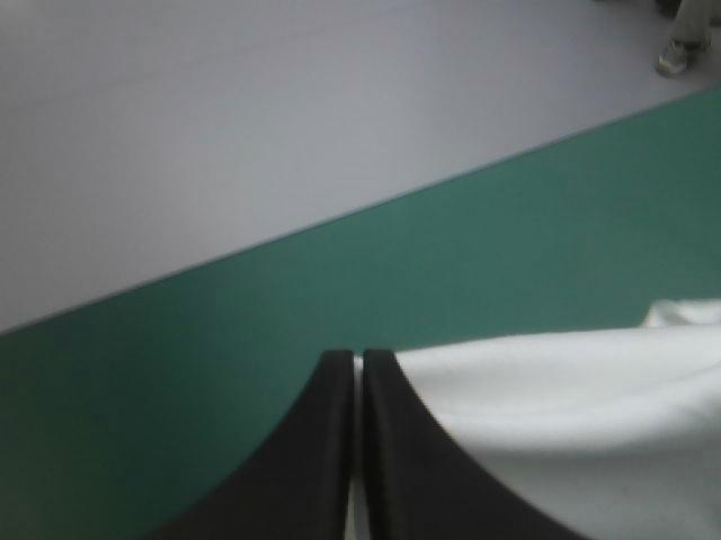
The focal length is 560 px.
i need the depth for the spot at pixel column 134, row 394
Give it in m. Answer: approx. 0.463 meters
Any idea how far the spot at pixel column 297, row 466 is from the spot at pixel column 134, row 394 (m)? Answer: approx. 0.438 meters
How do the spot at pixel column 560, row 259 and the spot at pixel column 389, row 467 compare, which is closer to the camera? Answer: the spot at pixel column 389, row 467
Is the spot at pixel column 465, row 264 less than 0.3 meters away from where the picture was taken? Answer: no
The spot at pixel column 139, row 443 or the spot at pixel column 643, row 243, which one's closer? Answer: the spot at pixel column 139, row 443
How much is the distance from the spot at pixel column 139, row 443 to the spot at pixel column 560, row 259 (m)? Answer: approx. 0.404 meters
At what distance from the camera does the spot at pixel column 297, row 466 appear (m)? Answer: approx. 0.074 meters
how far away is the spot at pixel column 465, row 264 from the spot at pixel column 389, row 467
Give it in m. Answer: approx. 0.473 meters
